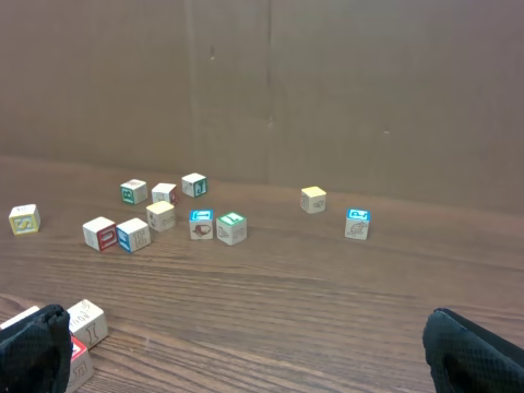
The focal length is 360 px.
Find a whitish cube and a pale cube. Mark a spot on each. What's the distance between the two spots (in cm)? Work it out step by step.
Whitish cube: pixel (230, 223), depth ≈ 45.8 cm
Pale cube: pixel (161, 211), depth ≈ 49.3 cm
Gap in the image plane ≈ 10.1 cm
Depth gap = 49.3 - 45.8 = 3.5 cm
Distance = sqrt(gap in the image plane^2 + depth gap^2) = sqrt(10.1^2 + 3.5^2) = 10.7 cm
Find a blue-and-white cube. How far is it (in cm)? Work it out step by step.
Position in the image: (357, 216)
Edges: (355, 238), (359, 209)
Apparent span = sqrt((359 - 355)^2 + (238 - 209)^2) = 29 px
Real span ≈ 3.9 cm
Distance = focal length * real span / apparent span = 360 * 3.9 / 29 = 48.4 cm
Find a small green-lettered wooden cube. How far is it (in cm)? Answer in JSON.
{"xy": [133, 189], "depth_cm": 56.4}
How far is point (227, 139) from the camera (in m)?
0.639
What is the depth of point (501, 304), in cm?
36.4
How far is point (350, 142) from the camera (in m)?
0.571
